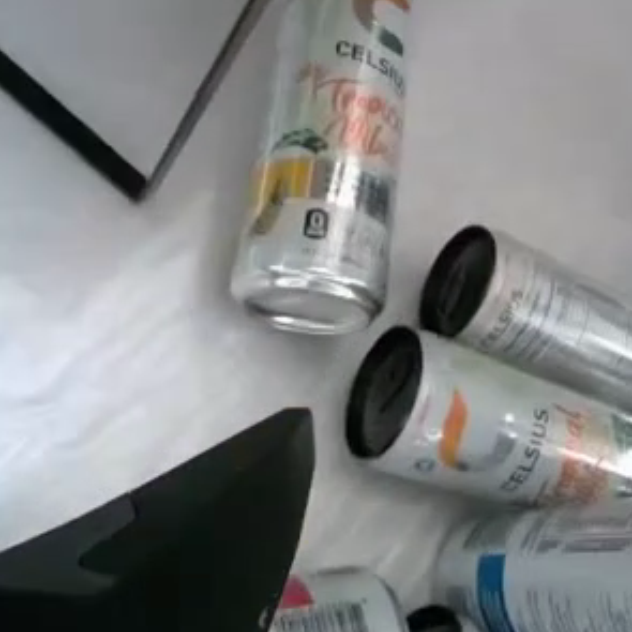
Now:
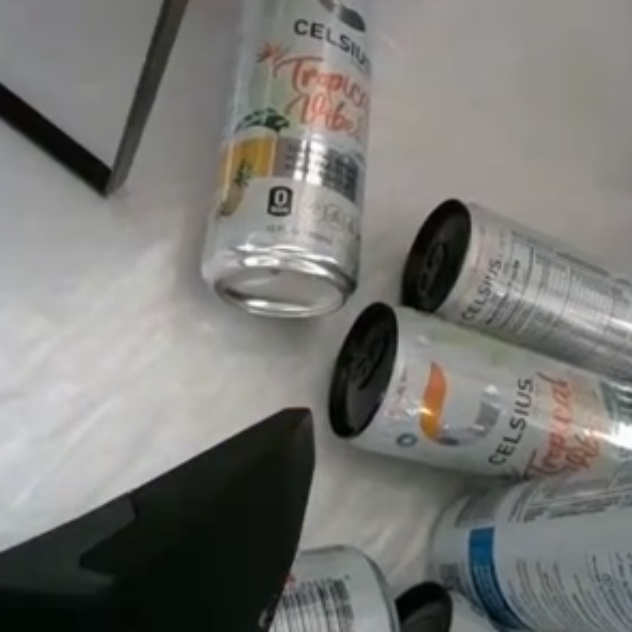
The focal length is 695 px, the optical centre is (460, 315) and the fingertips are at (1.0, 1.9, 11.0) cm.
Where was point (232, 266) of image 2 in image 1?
[263, 286]
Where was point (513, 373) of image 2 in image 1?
[530, 403]
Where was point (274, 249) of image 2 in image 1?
[305, 271]
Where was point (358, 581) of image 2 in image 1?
[374, 604]
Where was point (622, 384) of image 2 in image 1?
[630, 415]
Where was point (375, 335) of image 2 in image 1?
[398, 359]
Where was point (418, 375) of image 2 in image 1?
[441, 402]
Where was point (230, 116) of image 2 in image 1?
[267, 132]
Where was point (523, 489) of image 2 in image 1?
[535, 519]
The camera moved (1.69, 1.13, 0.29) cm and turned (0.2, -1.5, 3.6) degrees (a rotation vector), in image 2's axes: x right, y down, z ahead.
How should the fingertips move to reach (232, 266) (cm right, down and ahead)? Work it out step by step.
Match in image 1: (263, 286)
Lens distortion: small
With the camera's turn undone = (263, 286) rotated by (-0.2, 1.5, -3.6) degrees = (281, 300)
Parallax in x = 281 - 232 = 49 px
Pixels from centre = 281 - 460 = -179 px
Depth = (focal length · move right - pixels from centre · move ahead) / parallax = (695 · 1.69 - (-179) · 0.29) / 49 = (1174.55 - (-51.91)) / 49 = 1226.46 / 49 = 25.0 cm
Right of the camera = (x - centre x) · depth / focal length = (232 - 460) · 25.0 / 695 = -8.2 cm
Down from the camera = (y - centre y) · depth / focal length = (266 - 315) · 25.0 / 695 = -1.8 cm
Offset = (right, down, depth) - fingertips = (-8.2, -1.8, 25.0) - (1.0, 1.9, 11.0) = (-9.2, -3.7, 14.0) cm
Between the fingers? no
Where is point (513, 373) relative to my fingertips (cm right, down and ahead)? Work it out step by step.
Match in image 1: (530, 403)
Lens distortion: small
With the camera's turn undone = (530, 403) rotated by (-0.2, 1.5, -3.6) degrees = (554, 401)
Parallax in x = 554 - 513 = 41 px
Pixels from centre = 554 - 460 = 94 px
Depth = (focal length · move right - pixels from centre · move ahead) / parallax = (695 · 1.69 - 94 · 0.29) / 41 = (1174.55 - 27.26) / 41 = 1147.29 / 41 = 28.0 cm
Right of the camera = (x - centre x) · depth / focal length = (513 - 460) · 28.0 / 695 = 2.1 cm
Down from the camera = (y - centre y) · depth / focal length = (373 - 315) · 28.0 / 695 = 2.3 cm
Offset = (right, down, depth) - fingertips = (2.1, 2.3, 28.0) - (1.0, 1.9, 11.0) = (1.1, 0.4, 17.0) cm
Between the fingers? no
